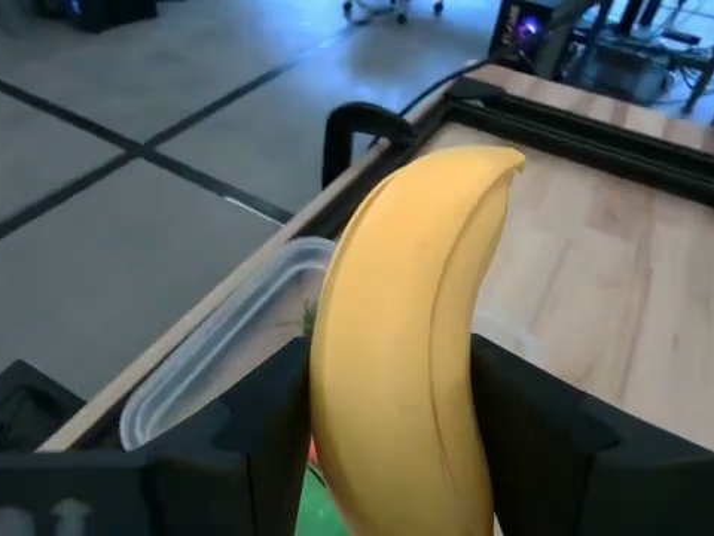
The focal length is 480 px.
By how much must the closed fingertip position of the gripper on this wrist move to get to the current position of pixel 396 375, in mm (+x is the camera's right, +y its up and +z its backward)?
(1, 2, 29)

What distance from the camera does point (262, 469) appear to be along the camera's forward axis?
0.206 ft

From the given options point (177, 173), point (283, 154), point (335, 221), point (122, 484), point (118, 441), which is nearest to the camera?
point (122, 484)

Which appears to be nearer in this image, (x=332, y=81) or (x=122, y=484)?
(x=122, y=484)

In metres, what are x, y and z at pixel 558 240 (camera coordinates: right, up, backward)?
(0.183, 0.025, -0.444)

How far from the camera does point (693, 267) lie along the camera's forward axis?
434mm

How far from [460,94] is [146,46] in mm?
2714

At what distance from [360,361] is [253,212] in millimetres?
1722

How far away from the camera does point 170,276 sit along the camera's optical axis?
4.882ft

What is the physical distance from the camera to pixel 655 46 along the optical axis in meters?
2.60

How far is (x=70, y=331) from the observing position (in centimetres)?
131.2

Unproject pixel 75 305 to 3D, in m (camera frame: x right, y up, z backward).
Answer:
(-0.825, -0.111, -1.373)

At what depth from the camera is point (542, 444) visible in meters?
0.07

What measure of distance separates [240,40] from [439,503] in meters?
3.20

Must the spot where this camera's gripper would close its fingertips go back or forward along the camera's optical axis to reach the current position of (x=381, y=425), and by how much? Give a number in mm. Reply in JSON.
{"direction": "back", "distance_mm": 30}

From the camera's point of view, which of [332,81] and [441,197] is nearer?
[441,197]

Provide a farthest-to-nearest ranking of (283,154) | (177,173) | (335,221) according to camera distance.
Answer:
1. (283,154)
2. (177,173)
3. (335,221)

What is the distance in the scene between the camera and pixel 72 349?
1.27m

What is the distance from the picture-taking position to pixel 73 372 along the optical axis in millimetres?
1220

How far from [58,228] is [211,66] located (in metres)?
1.40

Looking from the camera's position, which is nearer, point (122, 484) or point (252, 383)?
point (122, 484)

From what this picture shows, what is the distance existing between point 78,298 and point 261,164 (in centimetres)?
88.2

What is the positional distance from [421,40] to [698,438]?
3.19 meters

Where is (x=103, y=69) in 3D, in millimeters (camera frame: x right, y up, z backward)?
(-1331, 1043, -2474)

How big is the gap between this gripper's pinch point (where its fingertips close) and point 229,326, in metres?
0.18

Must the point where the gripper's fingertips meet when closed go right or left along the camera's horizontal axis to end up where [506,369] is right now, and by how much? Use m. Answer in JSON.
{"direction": "right", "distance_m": 0.020}

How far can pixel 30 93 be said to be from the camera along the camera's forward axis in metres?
2.25
